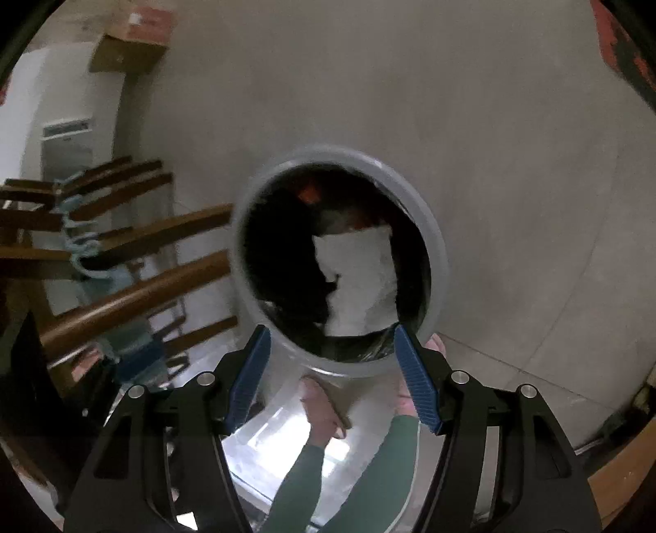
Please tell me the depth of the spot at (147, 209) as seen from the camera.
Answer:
88.7cm.
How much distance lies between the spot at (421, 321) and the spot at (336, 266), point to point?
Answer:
12.4cm.
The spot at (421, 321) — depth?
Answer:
21.1cm.
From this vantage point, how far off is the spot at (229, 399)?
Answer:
6.9cm.
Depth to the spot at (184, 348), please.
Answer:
56.9cm.
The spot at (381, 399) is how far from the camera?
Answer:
58.0cm.
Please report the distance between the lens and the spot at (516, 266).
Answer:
35.5cm.
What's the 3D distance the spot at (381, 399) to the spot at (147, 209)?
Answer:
116.7cm.
